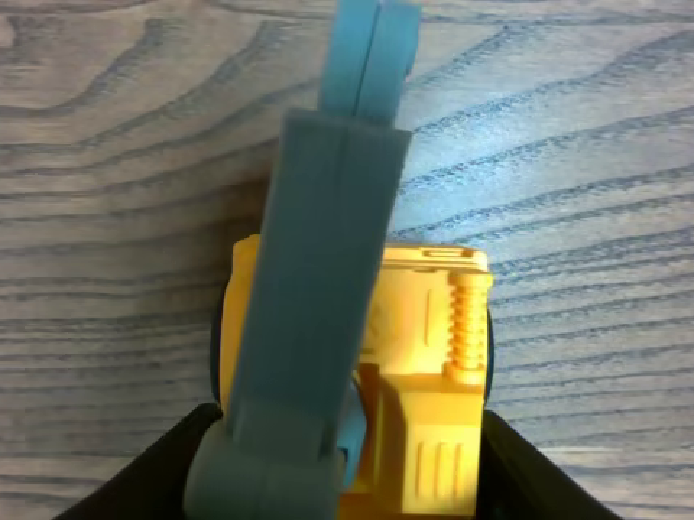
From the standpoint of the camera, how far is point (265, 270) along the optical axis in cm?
6.1

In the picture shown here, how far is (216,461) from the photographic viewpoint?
0.207 ft

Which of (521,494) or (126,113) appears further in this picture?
(126,113)

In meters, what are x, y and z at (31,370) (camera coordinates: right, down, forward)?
(-0.090, 0.032, 0.133)

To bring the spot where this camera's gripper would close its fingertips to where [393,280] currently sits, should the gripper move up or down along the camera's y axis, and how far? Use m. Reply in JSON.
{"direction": "up", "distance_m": 0.030}

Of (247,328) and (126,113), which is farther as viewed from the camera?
(126,113)

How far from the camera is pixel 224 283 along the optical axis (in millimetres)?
132

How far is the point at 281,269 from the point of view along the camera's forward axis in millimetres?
61

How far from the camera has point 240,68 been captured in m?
0.127

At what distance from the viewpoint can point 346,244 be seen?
0.061m

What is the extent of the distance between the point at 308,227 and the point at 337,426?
2.7 centimetres

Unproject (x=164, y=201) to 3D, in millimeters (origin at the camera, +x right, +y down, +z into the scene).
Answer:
(-51, -16, 130)

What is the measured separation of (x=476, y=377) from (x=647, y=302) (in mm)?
87

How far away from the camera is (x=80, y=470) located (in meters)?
0.136

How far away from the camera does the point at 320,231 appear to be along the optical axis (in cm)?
6.1

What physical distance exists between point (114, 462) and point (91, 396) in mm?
21

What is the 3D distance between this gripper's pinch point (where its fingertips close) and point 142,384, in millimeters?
70

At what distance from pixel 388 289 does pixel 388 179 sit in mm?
25

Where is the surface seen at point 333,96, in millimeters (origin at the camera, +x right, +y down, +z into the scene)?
(-2, -21, 61)

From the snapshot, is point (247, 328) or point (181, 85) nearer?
point (247, 328)

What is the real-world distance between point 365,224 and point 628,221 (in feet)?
0.346

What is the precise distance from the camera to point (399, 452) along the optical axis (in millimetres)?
75

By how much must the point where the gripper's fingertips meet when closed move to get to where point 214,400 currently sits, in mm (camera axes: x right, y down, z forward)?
(-38, 6, 40)

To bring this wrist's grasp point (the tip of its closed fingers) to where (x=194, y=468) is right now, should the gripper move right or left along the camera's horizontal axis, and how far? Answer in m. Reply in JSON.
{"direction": "left", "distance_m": 0.020}

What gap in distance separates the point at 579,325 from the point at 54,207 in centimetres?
15.2
